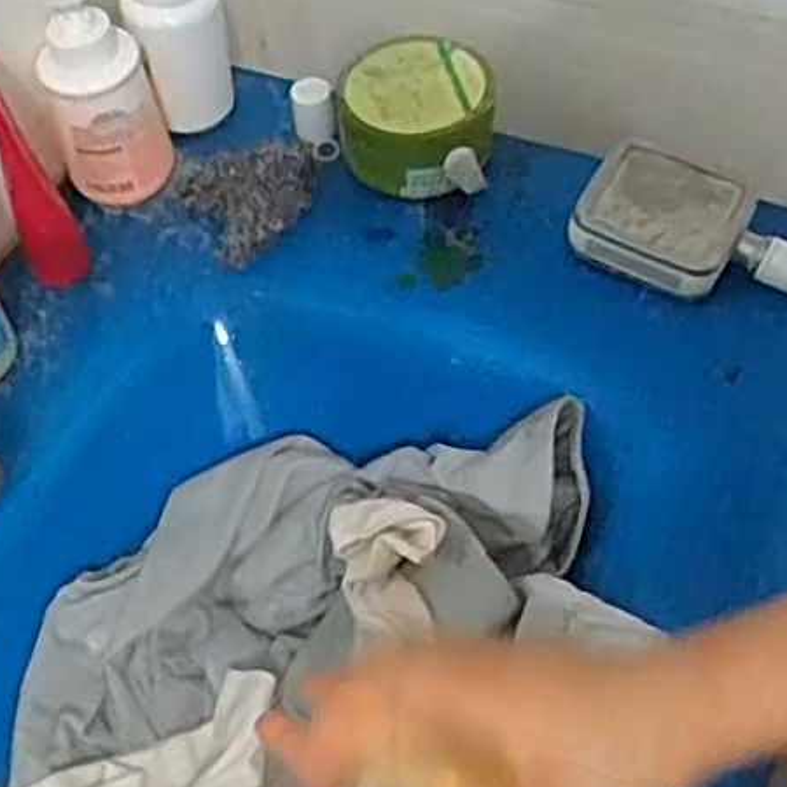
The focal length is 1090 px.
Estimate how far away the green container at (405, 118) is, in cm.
73.0
